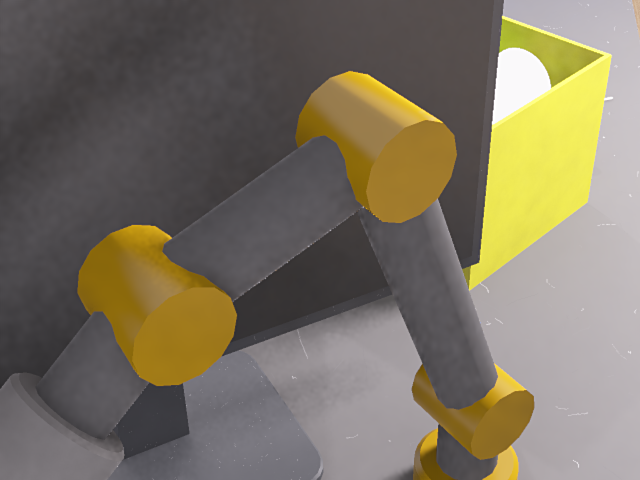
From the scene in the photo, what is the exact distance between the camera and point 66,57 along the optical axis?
1.982ft

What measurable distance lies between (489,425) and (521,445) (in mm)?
138

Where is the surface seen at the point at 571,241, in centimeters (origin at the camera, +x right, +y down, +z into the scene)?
(25.0, 0.1, 104.6)

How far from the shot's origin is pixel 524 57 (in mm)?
988

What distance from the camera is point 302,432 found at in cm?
83.5

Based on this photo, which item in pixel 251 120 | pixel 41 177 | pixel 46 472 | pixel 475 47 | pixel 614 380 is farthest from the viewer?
pixel 614 380

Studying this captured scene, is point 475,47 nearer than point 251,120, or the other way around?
point 251,120

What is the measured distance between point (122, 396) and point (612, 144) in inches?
31.98

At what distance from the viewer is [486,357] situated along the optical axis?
689 mm

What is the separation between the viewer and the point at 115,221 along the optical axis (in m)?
0.68

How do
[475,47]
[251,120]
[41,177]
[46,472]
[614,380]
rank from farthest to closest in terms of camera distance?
[614,380], [475,47], [251,120], [41,177], [46,472]

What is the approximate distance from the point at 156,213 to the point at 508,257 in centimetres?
43.7

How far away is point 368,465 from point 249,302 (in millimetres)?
164

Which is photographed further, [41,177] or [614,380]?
[614,380]

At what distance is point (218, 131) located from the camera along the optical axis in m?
0.68

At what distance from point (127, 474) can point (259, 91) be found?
0.32 metres

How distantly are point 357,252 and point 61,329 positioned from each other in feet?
0.75

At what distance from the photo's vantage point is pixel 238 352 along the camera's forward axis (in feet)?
2.99

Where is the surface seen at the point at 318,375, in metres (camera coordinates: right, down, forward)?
(-0.001, 0.116, 0.901)

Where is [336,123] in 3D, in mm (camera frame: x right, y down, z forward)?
(8, -60, 538)

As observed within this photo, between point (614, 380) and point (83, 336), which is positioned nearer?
point (83, 336)

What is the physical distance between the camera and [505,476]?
2.508 ft

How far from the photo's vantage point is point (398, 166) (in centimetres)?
52.7
